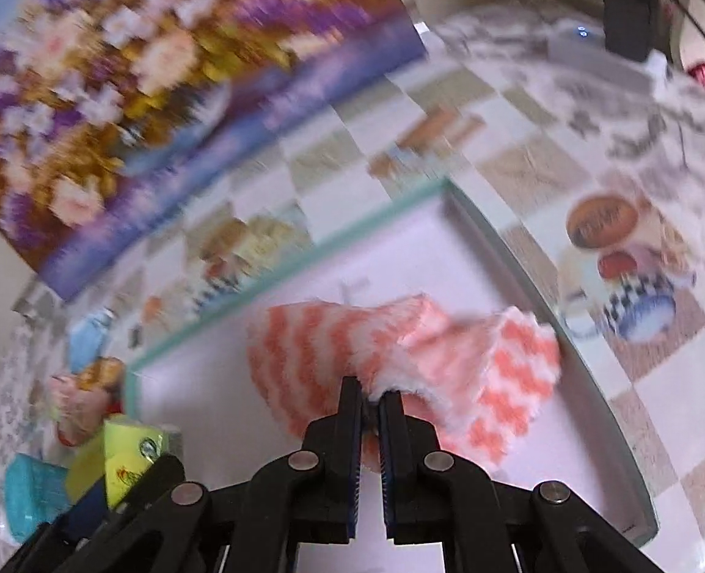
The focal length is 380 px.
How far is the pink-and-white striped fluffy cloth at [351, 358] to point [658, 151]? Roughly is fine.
~27 cm.
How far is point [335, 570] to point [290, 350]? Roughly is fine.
~14 cm.
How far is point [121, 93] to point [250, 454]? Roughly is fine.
~38 cm.
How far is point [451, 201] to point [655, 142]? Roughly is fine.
~18 cm.
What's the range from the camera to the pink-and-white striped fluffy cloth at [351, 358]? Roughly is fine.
~12 cm.
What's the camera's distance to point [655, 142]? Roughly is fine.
~20 cm.
